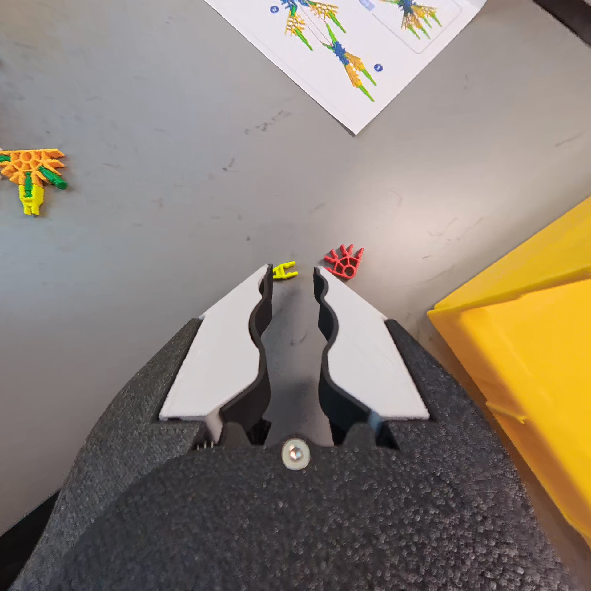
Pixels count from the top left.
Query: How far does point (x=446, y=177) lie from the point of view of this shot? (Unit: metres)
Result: approximately 0.183 metres
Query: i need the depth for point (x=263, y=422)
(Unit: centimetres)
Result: approximately 16.2 centimetres
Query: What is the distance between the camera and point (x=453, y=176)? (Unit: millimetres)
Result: approximately 184 millimetres
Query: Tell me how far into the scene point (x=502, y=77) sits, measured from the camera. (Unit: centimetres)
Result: approximately 19.2 centimetres
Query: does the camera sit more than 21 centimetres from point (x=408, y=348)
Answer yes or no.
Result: no
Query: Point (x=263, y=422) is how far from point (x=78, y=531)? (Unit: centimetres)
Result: approximately 12.6 centimetres
